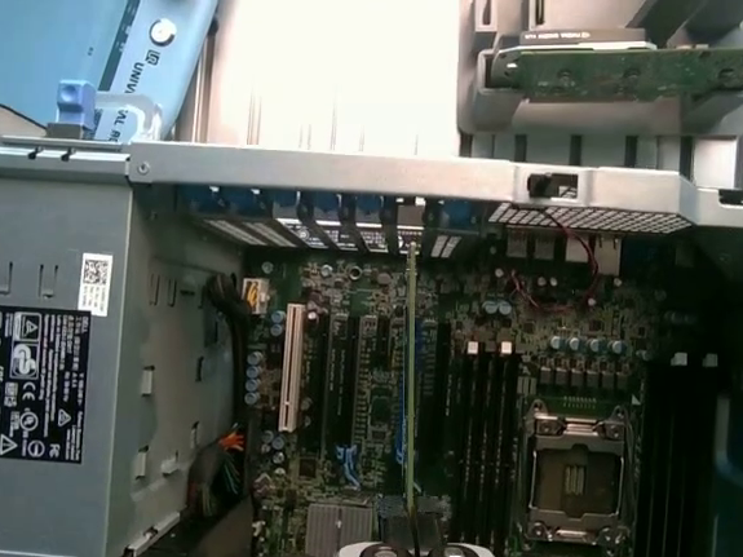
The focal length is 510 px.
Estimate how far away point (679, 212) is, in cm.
20.0
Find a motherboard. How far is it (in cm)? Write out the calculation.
Position in the image: (531, 349)
Endpoints: (244, 397), (641, 415)
Size in pixels = √((641 - 244)² + (415 - 397)²) = 397 px
Real size ≈ 27.0 cm
Depth = focal length × real size / size in pixels = 510 × 27.0 / 397 = 34.7 cm
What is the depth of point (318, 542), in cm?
34.3
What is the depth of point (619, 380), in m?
0.34
